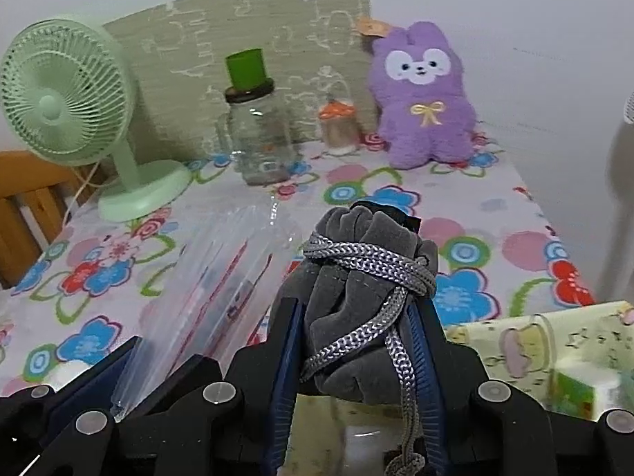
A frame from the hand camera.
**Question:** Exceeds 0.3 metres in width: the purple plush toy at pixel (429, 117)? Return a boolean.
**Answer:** false

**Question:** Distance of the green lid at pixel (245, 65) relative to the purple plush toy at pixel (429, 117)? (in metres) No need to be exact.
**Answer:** about 0.26 metres

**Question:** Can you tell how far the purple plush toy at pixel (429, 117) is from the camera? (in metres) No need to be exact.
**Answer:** about 0.56 metres

